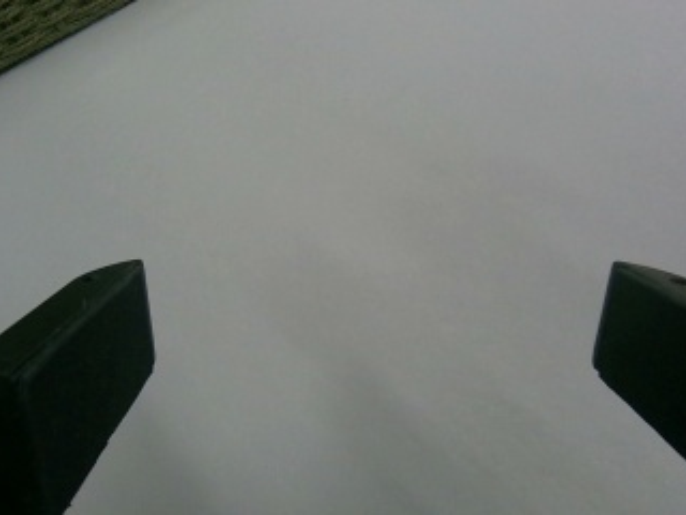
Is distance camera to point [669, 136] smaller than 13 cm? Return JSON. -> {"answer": false}
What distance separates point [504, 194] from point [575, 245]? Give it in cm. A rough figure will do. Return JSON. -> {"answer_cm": 4}
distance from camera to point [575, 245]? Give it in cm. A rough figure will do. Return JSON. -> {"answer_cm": 20}
